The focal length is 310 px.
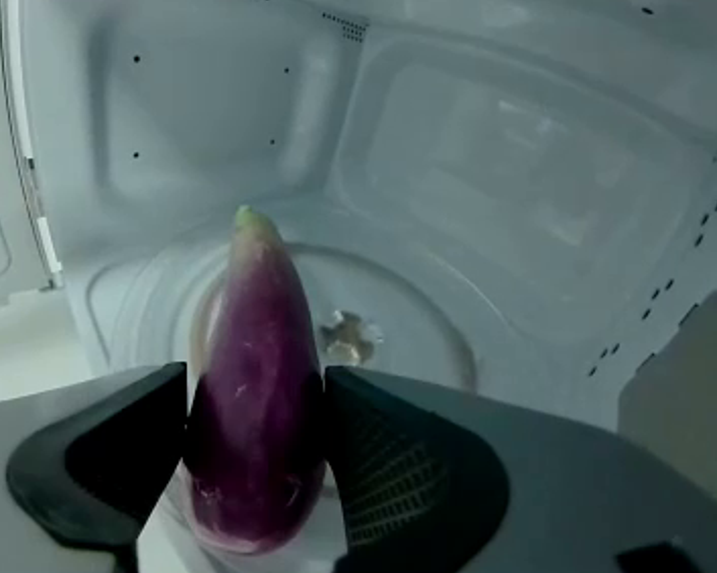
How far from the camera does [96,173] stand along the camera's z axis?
127 millimetres

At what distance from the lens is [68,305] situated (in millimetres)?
163

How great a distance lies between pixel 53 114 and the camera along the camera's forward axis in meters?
0.086

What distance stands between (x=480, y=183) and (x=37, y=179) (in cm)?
35.1

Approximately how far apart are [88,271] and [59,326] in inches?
2.03

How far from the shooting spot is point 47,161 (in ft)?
0.321

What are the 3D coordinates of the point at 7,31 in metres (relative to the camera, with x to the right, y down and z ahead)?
(-0.146, -0.108, 0.042)

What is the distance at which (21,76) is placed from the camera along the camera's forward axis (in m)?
0.061

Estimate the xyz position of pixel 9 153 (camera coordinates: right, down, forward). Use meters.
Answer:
(-0.179, -0.062, 0.080)

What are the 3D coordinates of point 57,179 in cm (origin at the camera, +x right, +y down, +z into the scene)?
(-16.6, -5.4, 10.9)

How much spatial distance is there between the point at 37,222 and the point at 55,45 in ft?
0.371

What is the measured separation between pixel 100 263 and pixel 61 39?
5.73 inches

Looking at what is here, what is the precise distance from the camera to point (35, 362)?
12.9 centimetres

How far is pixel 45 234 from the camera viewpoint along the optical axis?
0.127 meters

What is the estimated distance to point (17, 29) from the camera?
4.5cm

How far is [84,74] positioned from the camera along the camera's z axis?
0.284 feet

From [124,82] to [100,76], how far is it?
16mm

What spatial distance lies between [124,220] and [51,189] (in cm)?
5.7
